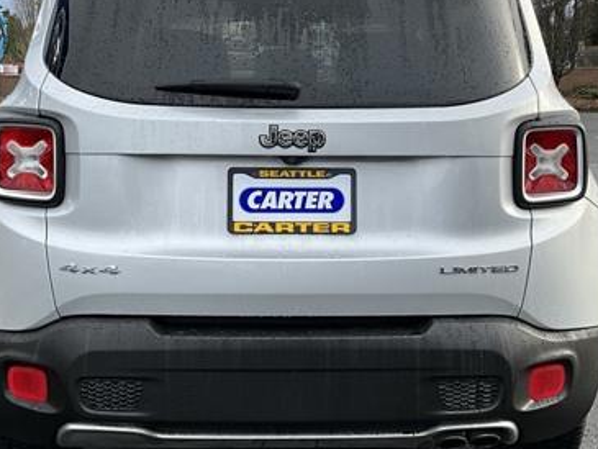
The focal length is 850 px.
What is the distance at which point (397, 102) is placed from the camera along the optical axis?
2.43m

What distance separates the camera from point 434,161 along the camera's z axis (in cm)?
242

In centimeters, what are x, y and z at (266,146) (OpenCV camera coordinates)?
(-9, -22, 237)

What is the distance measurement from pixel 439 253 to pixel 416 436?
1.75 ft

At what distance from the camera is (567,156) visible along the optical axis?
8.29 ft

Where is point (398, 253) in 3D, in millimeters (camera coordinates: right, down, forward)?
(282, 80, 2415)

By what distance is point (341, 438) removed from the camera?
8.15 feet

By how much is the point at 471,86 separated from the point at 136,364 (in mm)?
1235

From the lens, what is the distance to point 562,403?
2597 millimetres

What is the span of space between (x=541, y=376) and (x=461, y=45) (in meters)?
1.00

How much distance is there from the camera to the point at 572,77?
33.8 metres

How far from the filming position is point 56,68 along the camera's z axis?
2491 mm

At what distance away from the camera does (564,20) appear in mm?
28072

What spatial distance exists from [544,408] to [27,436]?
5.09ft

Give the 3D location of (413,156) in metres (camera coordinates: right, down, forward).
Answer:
(0.32, -0.19, 2.41)

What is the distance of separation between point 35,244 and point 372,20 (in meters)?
1.17

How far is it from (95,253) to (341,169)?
28.6 inches

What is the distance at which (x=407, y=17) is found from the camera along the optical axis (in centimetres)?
251
